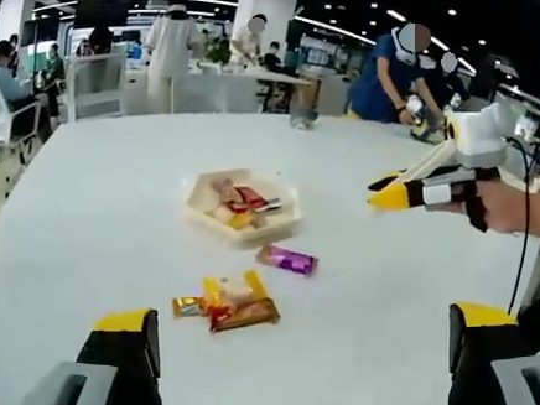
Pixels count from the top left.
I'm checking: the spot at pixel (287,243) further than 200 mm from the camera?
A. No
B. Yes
B
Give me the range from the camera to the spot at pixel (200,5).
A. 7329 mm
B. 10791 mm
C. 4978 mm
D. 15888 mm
C
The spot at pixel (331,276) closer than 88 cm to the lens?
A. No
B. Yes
B
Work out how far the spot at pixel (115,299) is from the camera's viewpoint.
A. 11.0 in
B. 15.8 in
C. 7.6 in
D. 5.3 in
A
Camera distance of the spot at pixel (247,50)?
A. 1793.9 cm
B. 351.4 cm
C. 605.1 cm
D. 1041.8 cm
B
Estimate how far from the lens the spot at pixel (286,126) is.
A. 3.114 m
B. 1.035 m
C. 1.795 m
B
